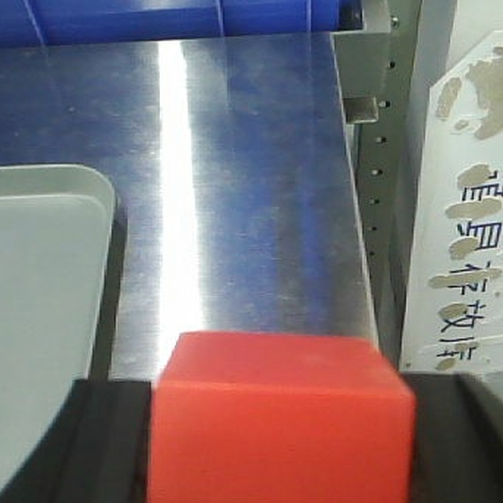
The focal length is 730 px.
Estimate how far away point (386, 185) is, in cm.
83.8
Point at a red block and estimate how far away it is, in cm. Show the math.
Pixel: (282, 430)
Opposite edges: (150, 467), (408, 476)
Span in pixels = √((408 − 150)² + (476 − 467)²) = 258 px
Real span ≈ 3.1 cm
Depth = focal length × real span ÷ span in pixels = 730 × 3.1 ÷ 258 = 8.8 cm
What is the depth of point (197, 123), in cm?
46.7
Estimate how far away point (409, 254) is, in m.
1.021
